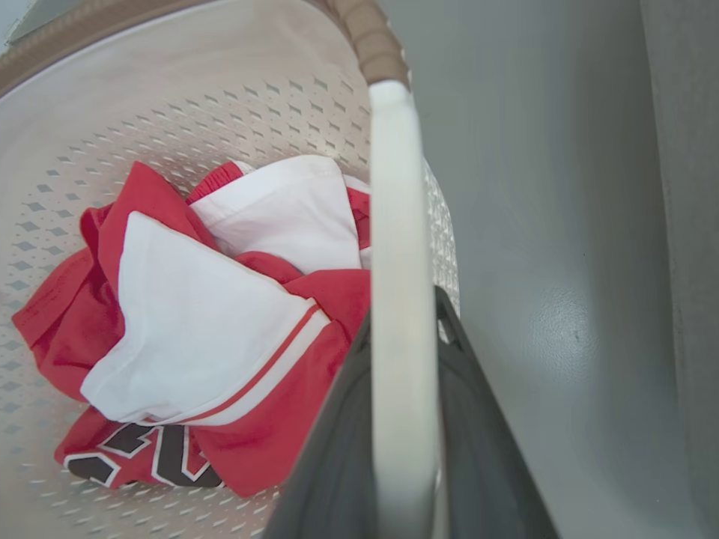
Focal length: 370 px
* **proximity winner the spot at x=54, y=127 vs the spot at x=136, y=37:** the spot at x=136, y=37
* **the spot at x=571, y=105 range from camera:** 20.2 cm
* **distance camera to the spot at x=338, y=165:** 20.7 cm
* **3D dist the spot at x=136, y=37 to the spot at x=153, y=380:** 16.4 cm
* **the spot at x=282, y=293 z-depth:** 19.4 cm
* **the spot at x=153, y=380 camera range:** 20.9 cm
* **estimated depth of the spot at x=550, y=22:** 20.9 cm
